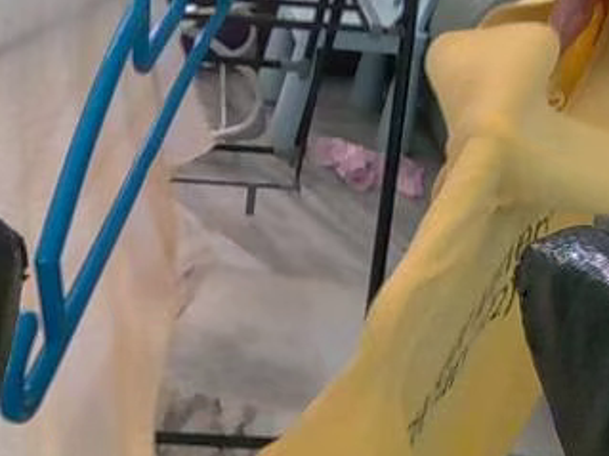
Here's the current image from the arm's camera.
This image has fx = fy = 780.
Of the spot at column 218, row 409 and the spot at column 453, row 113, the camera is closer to the spot at column 453, row 113.
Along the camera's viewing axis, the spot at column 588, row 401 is 9 cm out.
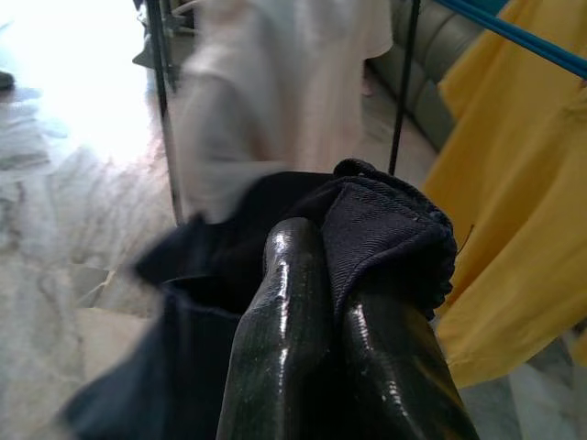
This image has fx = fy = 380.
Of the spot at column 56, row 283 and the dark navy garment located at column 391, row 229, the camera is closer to the dark navy garment located at column 391, row 229.
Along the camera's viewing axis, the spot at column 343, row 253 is 7 cm out.
